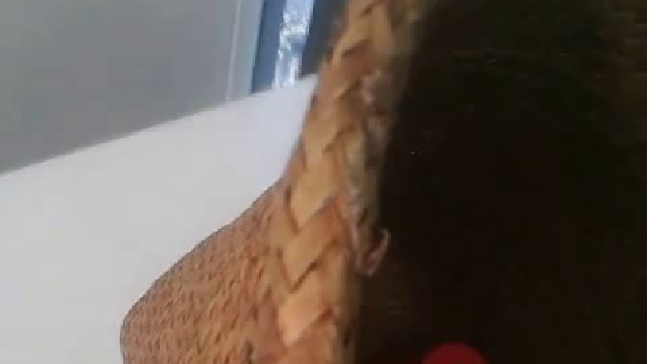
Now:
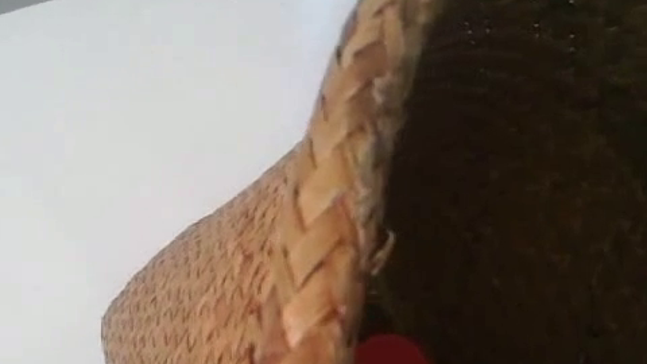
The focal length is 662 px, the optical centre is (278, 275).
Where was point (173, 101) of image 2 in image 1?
[140, 240]
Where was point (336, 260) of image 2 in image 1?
moved
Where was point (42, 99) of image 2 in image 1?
[17, 240]
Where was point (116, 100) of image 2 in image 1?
[87, 240]
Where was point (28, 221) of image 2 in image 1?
out of view
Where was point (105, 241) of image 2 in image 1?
out of view
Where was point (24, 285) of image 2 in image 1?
out of view
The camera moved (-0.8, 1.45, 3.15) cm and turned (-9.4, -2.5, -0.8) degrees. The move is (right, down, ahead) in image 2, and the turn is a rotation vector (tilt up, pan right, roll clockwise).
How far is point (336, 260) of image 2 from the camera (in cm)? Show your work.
Same point in image 1: it moved, so can't triangulate
Depth ≈ 8.5 cm
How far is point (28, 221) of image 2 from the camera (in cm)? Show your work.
Same point in image 1: out of view, so can't triangulate
Depth ≈ 45.8 cm
